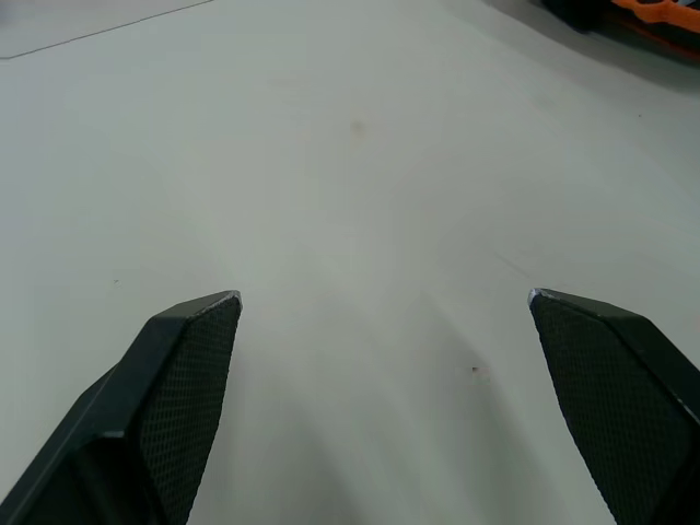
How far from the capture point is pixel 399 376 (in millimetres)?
127

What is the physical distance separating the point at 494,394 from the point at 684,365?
0.207 feet

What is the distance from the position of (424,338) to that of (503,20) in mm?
224

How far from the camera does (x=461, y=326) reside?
0.136 metres

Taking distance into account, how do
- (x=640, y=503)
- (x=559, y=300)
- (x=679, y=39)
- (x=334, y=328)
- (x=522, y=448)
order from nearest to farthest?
(x=640, y=503)
(x=559, y=300)
(x=522, y=448)
(x=334, y=328)
(x=679, y=39)

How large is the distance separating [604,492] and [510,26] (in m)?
0.261

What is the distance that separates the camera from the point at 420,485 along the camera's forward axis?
0.360 ft

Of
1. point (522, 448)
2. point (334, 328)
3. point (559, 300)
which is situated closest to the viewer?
point (559, 300)

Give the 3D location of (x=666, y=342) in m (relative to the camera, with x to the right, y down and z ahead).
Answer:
(0.051, 0.013, 0.068)

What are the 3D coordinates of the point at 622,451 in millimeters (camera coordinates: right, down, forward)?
(44, 30, 68)

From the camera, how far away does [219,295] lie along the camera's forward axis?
0.097 metres

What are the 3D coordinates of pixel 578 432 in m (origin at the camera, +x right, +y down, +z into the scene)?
(0.044, 0.032, 0.082)

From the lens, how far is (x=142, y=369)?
0.205ft

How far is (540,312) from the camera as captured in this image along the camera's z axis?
0.097 metres

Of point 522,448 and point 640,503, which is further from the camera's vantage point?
point 522,448

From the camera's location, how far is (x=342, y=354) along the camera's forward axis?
5.19 inches

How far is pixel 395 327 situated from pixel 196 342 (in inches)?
2.97

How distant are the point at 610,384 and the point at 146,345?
0.076 m

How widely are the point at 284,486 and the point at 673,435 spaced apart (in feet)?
0.282

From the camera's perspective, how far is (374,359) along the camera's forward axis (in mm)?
131

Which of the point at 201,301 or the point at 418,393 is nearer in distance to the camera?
the point at 201,301

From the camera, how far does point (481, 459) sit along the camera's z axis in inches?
4.41

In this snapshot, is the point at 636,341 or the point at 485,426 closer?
the point at 636,341
